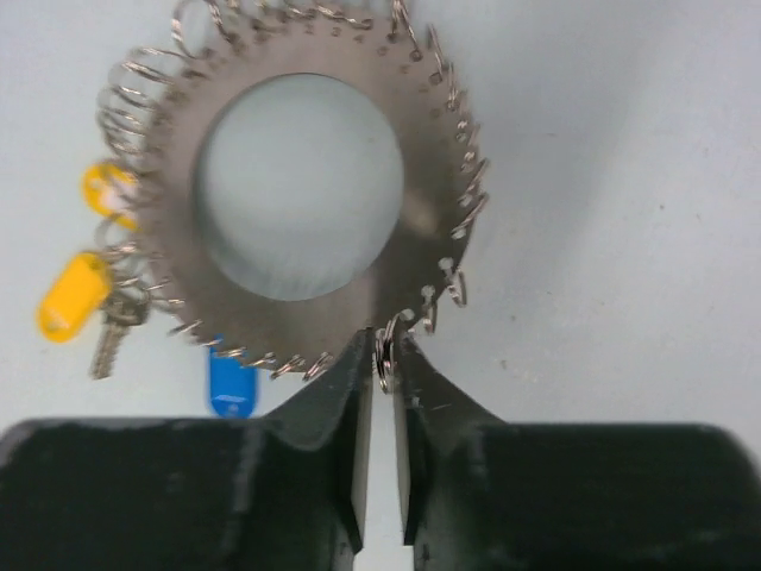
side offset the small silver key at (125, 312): left by 0.117 metres
